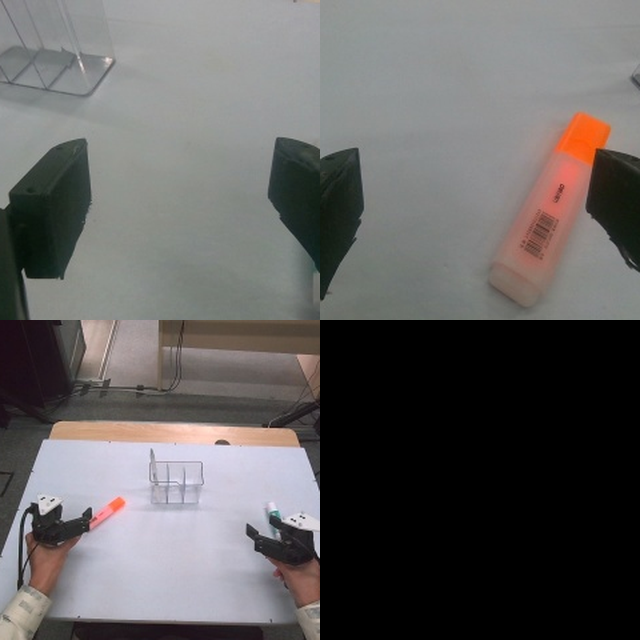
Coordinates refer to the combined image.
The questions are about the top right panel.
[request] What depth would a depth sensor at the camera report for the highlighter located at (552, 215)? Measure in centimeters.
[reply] Approx. 13.7 centimeters.
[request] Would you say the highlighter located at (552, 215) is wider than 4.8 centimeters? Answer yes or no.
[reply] No.
